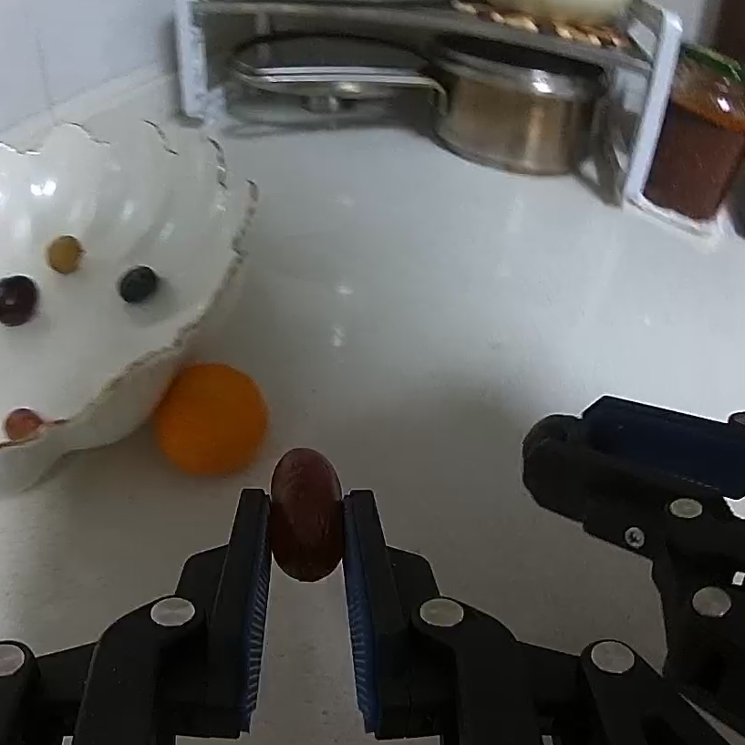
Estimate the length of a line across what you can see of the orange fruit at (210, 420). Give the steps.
Real span ≈ 4.5 cm
Endpoints: (186, 471), (236, 370)
Span in the image = √((236 - 186)² + (471 - 370)²) = 113 px
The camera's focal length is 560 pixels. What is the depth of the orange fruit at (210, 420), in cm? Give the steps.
Distance from the camera = focal length × real span / span in the image = 560 × 4.5 / 113 = 22.3 cm
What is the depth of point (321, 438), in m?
0.243
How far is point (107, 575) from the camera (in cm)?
19.5
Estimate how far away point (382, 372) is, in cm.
27.0
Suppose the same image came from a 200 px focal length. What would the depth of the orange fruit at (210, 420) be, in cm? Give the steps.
Distance from the camera = focal length × real span / span in the image = 200 × 4.5 / 113 = 8.0 cm
